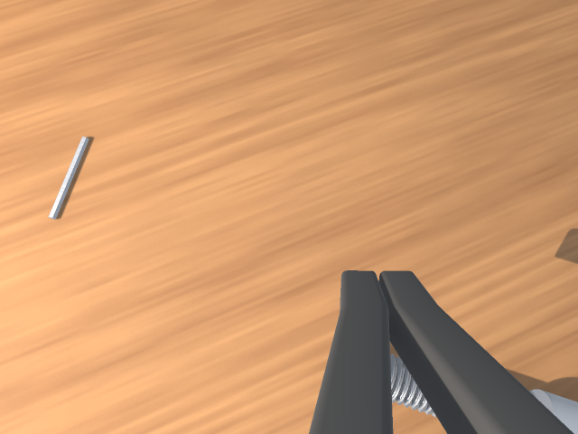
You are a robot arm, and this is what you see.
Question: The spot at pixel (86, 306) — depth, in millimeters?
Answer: About 224 millimeters.

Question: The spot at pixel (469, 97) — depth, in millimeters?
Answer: About 271 millimeters.

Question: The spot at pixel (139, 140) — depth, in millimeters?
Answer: About 248 millimeters.

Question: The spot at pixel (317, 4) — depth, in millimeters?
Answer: About 279 millimeters.

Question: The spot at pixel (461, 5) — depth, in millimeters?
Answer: About 287 millimeters.

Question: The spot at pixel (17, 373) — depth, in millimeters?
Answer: About 214 millimeters.

